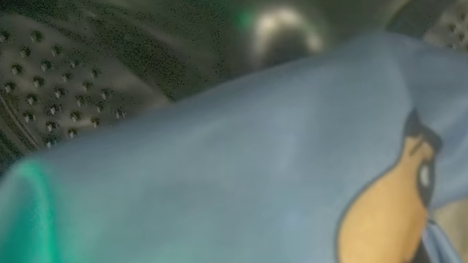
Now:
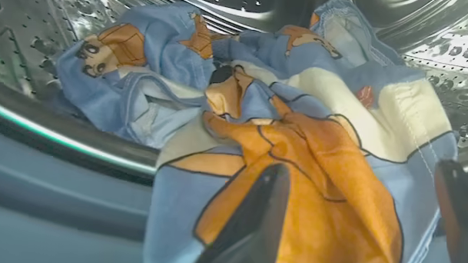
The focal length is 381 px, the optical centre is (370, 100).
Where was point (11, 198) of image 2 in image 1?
out of view
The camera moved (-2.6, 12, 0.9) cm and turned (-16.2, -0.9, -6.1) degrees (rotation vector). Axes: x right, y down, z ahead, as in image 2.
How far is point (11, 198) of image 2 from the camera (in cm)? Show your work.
Match in image 1: out of view, so can't triangulate
Estimated depth ≈ 10.1 cm
